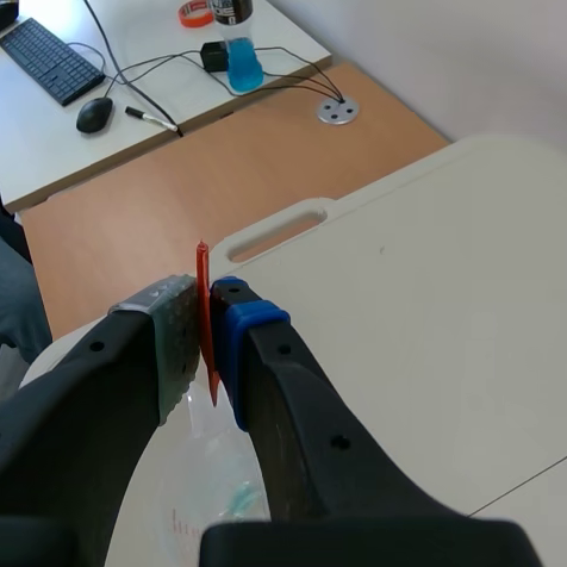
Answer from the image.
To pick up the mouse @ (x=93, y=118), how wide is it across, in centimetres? That'd be about 6.0 centimetres.
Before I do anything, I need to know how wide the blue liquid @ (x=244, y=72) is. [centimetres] Roughly 6.0 centimetres.
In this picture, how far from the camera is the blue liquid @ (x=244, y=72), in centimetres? About 90.4 centimetres from the camera.
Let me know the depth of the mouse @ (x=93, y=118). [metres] Close to 0.920 metres.
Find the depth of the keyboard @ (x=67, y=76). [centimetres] Close to 103.4 centimetres.
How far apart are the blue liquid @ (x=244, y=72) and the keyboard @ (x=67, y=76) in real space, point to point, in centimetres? Roughly 42.2 centimetres.
